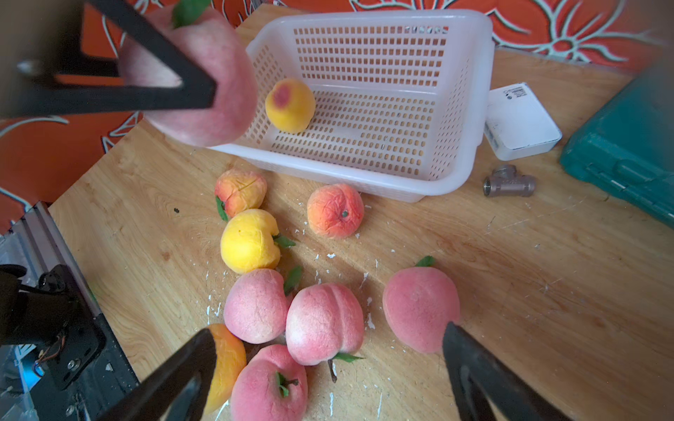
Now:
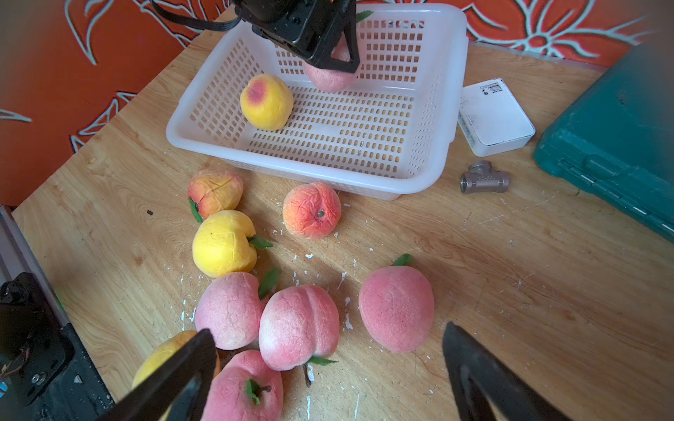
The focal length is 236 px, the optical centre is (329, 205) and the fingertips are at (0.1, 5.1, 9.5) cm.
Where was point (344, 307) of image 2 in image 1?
[366, 307]
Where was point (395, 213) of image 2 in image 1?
[417, 215]
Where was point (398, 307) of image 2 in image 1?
[425, 307]
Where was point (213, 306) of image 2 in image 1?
[243, 300]
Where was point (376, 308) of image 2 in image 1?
[402, 308]
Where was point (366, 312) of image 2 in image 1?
[391, 311]
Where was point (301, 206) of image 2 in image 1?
[326, 206]
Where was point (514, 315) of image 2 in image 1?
[541, 321]
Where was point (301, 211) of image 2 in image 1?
[326, 211]
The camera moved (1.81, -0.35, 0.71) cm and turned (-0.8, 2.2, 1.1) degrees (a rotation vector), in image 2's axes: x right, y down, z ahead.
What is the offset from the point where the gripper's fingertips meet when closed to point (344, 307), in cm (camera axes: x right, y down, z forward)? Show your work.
In image 1: (366, 307)
Lens distortion: small
With the camera's turn undone = (366, 307) rotated by (0.8, -2.2, -1.1) degrees = (358, 302)
Disparity in x = 358 - 344 = 14 px
Pixels from centre = 358 - 329 = 29 px
Depth = (focal length × move right - pixels from centre × move ahead) / disparity = (236 × 1.81 - 29 × 0.71) / 14 = (427.16 - 20.59) / 14 = 406.57 / 14 = 29.0 cm
Right of the camera ≈ 1.8 cm
Down from the camera ≈ 11.7 cm
From the fingertips = (right, down, depth) - fingertips = (1.8, 11.7, 29.0) - (0.1, 5.1, 9.5) = (1.7, 6.6, 19.5) cm
Between the fingers? no
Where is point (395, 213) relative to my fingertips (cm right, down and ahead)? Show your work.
In image 1: (417, 215)
Lens distortion: small
With the camera's turn undone = (417, 215) rotated by (0.8, -2.2, -1.1) degrees = (407, 210)
Disparity in x = 407 - 395 = 12 px
Pixels from centre = 407 - 329 = 78 px
Depth = (focal length × move right - pixels from centre × move ahead) / disparity = (236 × 1.81 - 78 × 0.71) / 12 = (427.16 - 55.38) / 12 = 371.78 / 12 = 31.0 cm
Right of the camera ≈ 8.7 cm
Down from the camera ≈ 0.9 cm
From the fingertips = (right, down, depth) - fingertips = (8.7, 0.9, 31.0) - (0.1, 5.1, 9.5) = (8.6, -4.2, 21.5) cm
Between the fingers? no
